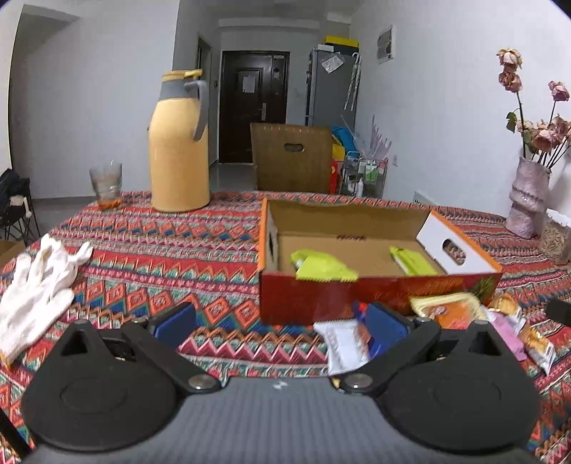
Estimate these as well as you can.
Question: Am I right that the white snack packet at (344,344) is closer to the camera than the patterned table at (178,246), or not? Answer in JSON.
Answer: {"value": true}

Question: Quick one: depth of point (257,180) in m? Answer in JSON.
Answer: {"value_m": 1.16}

Question: Compared with point (404,228), is point (397,181) farther from the camera? Answer in JSON.
Answer: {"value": true}

Question: Check whether the distance from the camera to point (433,86) is below 0.6 meters. Answer in JSON.
Answer: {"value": false}

Question: Work out how far point (119,42) is from the camera's viewpoint. I need it in m. Answer in JSON.
Answer: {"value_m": 1.86}

Question: Find the real distance, not the image one, between the patterned table at (178,246) and the white snack packet at (344,344). I need it in m. Answer in JSON.
Answer: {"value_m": 0.31}

Question: How far does point (215,157) lie from the point of view of this shot in m? Answer in JSON.
Answer: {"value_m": 4.51}

